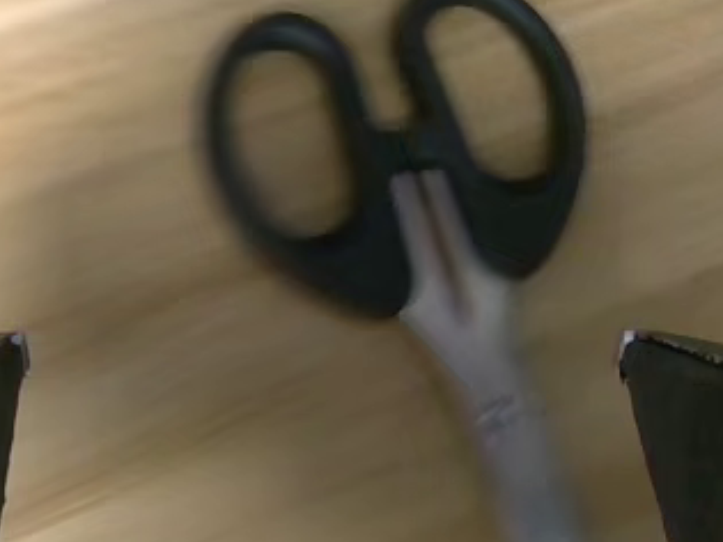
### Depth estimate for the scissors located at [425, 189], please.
15.3 cm.

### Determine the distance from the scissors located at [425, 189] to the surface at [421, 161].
0.5 cm.

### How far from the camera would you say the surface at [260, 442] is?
15.1 cm.

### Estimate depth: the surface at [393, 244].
15.1 cm.

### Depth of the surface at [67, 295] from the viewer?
14.7 cm.

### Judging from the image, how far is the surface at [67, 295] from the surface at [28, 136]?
2.8 cm.

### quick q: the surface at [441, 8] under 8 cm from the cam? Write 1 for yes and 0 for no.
0

